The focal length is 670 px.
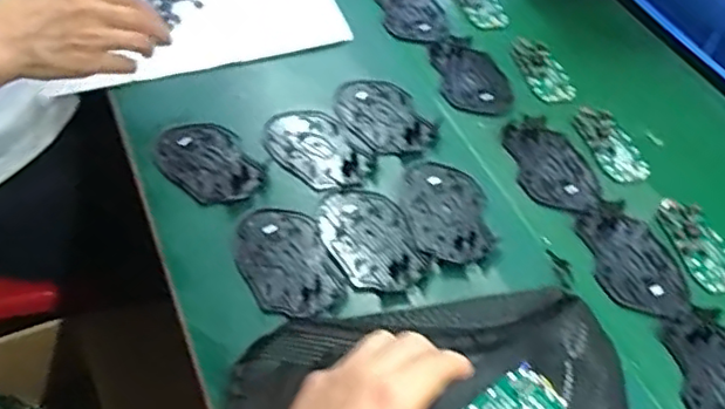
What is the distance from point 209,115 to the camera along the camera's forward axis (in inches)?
25.84

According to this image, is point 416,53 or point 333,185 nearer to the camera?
point 333,185

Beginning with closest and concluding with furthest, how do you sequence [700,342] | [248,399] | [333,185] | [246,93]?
1. [248,399]
2. [700,342]
3. [333,185]
4. [246,93]

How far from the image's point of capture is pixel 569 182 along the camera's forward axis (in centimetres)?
62.1

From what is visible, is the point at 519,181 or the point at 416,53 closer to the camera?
the point at 519,181

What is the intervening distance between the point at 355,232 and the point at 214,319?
13.6 centimetres

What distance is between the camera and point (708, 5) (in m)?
0.711

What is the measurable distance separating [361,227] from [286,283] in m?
0.083

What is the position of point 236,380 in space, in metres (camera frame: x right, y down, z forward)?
(-0.089, 0.124, 0.465)

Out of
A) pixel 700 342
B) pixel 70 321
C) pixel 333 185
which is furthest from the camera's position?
pixel 70 321

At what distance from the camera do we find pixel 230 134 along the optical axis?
63.8cm

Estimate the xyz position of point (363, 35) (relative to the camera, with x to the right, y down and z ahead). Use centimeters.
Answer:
(0.1, -18.7, 75.5)

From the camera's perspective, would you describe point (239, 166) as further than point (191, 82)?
No

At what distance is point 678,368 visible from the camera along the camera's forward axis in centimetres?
50.5

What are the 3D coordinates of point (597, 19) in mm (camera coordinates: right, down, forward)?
(287, -225, 822)

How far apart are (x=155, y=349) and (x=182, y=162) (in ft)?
1.259

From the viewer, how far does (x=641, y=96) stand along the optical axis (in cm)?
72.4

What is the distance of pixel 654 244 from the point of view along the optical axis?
0.581m

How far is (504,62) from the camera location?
0.729 meters

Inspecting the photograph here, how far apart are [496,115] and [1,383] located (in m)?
0.715

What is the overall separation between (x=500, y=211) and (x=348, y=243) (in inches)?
5.51

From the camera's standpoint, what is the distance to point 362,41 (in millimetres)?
747

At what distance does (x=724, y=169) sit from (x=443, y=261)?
0.326 m
